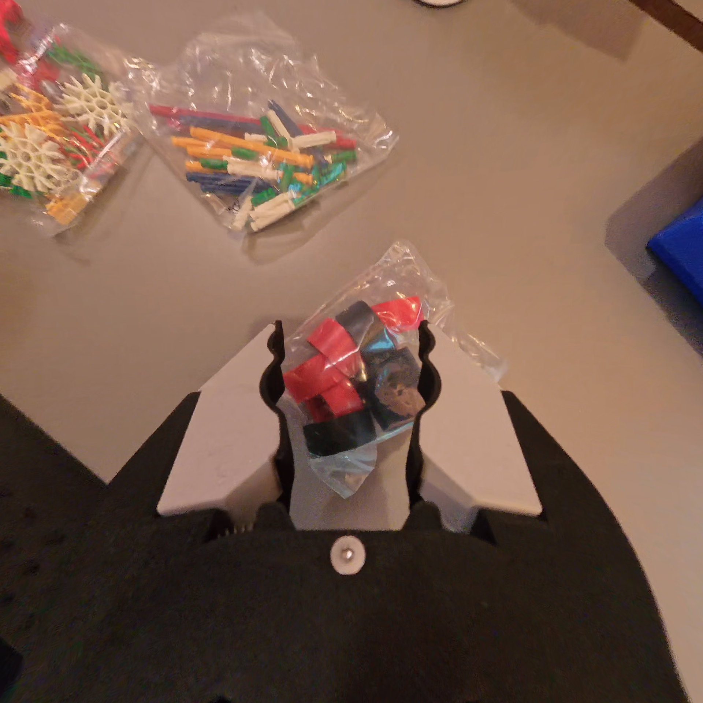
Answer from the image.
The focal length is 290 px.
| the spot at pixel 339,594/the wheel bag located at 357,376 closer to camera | The spot at pixel 339,594. |
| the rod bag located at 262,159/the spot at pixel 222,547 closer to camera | The spot at pixel 222,547. |
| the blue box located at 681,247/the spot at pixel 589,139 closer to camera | The blue box located at 681,247. |
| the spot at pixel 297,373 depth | 16.7cm. |
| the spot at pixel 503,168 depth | 21.0cm. |
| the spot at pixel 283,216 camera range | 20.3cm. |
